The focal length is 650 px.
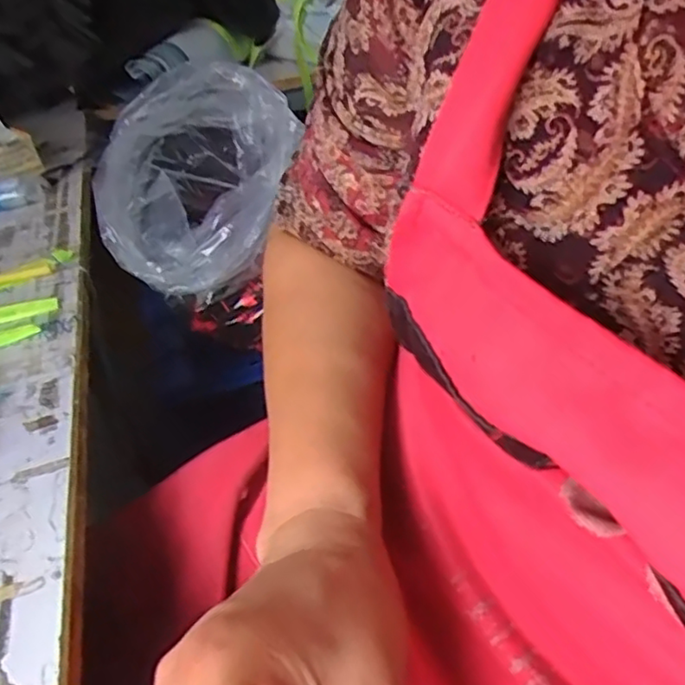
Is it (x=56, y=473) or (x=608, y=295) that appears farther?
(x=56, y=473)

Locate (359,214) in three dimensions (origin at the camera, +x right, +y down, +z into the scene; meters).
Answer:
(0.008, -0.064, 0.324)

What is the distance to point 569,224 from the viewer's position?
0.643ft

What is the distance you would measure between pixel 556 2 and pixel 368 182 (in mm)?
128

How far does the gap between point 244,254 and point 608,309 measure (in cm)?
53.0

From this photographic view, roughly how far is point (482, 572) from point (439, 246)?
0.410ft

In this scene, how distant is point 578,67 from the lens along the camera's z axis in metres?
0.189

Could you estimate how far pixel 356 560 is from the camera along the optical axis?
8.92 inches

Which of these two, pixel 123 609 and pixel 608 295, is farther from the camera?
pixel 123 609

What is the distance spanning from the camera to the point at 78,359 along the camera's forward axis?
560 mm

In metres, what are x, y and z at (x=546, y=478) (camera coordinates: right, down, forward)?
(0.070, 0.047, 0.223)

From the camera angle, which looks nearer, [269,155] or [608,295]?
[608,295]

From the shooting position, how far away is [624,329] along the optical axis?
19.0 cm

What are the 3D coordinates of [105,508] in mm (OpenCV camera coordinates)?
(-244, 171, 671)

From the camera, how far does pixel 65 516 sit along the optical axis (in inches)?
16.27

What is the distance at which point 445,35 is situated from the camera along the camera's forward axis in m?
0.212

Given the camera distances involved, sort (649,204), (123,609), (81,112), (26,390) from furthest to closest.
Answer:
(81,112), (26,390), (123,609), (649,204)

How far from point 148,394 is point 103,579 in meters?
0.294

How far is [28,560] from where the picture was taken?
0.393 meters

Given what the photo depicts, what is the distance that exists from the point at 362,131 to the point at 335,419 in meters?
0.127

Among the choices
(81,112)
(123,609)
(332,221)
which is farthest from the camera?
(81,112)

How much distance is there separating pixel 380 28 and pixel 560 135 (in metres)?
0.097

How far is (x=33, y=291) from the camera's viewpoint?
644mm
